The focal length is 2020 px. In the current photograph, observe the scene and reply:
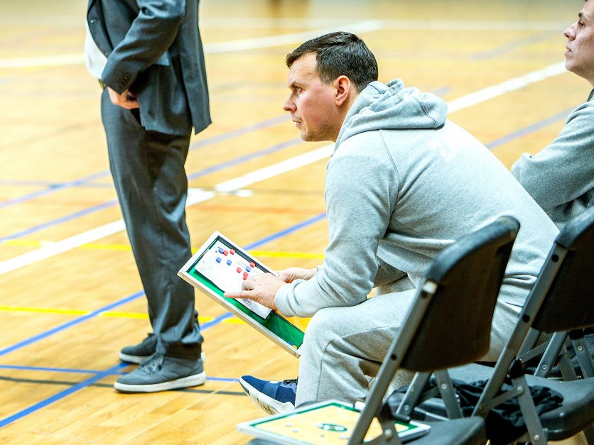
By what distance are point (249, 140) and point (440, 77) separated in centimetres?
633

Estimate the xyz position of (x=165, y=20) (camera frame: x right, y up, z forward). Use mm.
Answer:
(-456, 698, 6985)

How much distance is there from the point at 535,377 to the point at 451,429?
0.79 metres

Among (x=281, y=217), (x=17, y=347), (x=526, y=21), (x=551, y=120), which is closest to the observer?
(x=17, y=347)

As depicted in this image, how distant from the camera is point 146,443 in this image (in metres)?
6.55

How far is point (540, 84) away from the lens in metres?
22.0

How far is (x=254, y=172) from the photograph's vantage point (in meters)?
15.1

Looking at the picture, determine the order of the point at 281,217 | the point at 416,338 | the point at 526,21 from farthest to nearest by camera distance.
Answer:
the point at 526,21 → the point at 281,217 → the point at 416,338

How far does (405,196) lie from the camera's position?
5031mm

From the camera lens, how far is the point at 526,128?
17357 millimetres

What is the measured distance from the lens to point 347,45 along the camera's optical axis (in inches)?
211

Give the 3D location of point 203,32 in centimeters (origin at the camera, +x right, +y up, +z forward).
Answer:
(-156, 317, 3366)

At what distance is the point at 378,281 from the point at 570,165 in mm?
709

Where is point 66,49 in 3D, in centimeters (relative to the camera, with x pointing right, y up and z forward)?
(-344, 259, 3014)

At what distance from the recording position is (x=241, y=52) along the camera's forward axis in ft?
93.9

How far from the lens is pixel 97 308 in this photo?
935cm

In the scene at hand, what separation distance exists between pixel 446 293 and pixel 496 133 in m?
13.2

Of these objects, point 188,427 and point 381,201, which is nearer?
point 381,201

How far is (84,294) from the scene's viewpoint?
9.74m

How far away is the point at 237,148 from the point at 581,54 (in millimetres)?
10408

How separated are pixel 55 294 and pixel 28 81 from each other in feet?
48.6

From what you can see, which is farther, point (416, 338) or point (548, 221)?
point (548, 221)

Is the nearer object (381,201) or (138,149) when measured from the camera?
(381,201)
